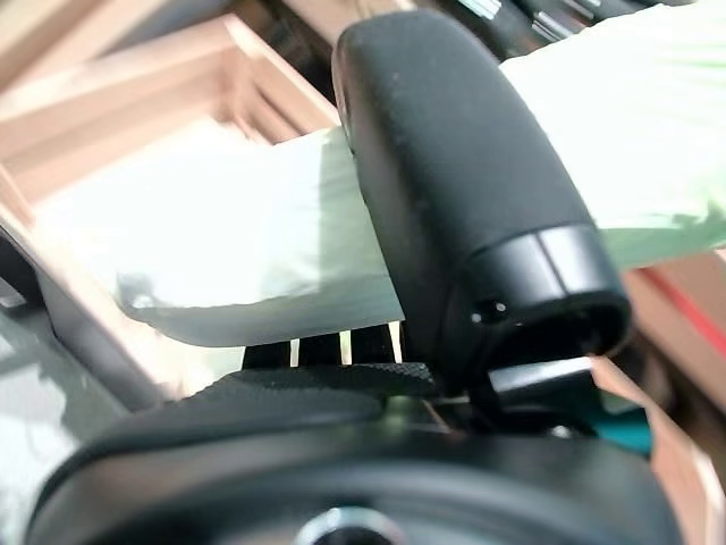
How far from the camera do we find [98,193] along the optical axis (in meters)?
0.365

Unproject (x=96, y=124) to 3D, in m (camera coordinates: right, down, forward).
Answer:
(-0.272, -0.150, 0.356)

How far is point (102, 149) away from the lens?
37.5 centimetres

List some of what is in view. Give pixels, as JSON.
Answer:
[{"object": "white plastic bag", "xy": [228, 249]}]

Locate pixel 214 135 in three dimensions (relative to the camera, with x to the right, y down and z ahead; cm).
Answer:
(-18.5, -17.0, 44.1)

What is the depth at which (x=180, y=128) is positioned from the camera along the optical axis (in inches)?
16.91

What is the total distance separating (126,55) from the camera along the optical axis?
1.078 feet

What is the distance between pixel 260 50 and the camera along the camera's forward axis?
36.9 centimetres

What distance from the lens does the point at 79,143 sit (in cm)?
35.4

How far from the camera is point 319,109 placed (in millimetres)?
358

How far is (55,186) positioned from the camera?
1.146 ft
